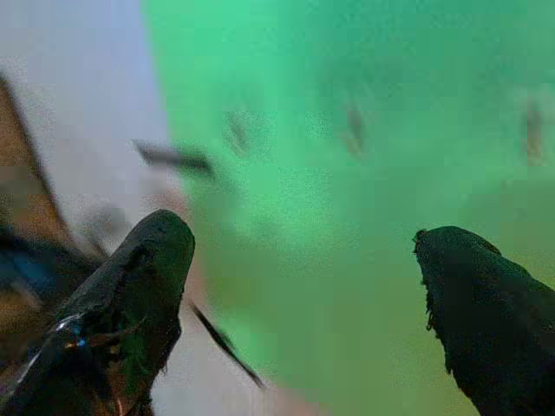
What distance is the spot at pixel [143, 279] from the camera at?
roughly 2.9 inches
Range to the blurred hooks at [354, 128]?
roughly 7.9 inches
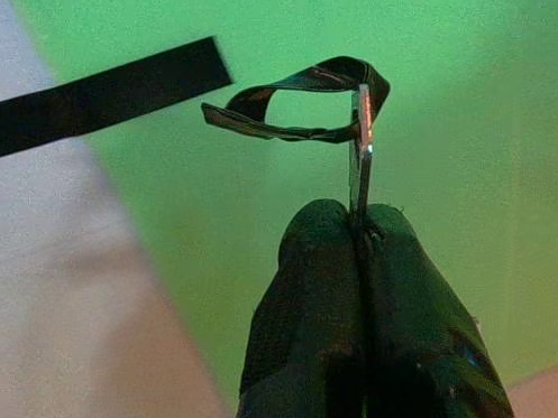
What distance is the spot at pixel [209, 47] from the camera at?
roughly 5.7 inches
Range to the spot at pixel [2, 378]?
roughly 7.1 inches
